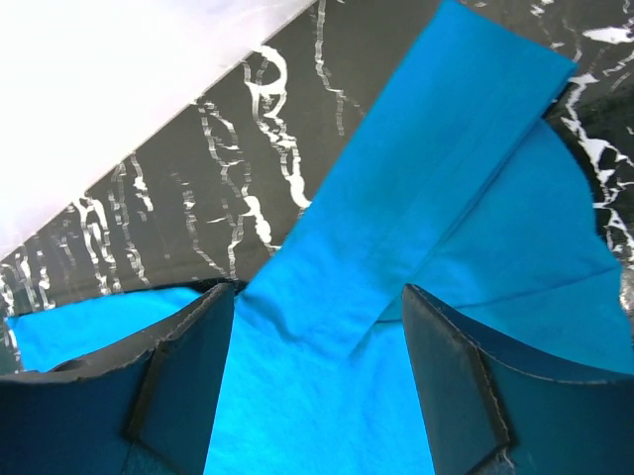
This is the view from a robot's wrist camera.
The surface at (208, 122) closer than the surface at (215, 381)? no
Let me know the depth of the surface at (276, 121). approx. 8.0 in
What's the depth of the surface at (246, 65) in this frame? approx. 8.2 in
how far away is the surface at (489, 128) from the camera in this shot approx. 5.7 in
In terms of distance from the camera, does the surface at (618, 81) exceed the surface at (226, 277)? no
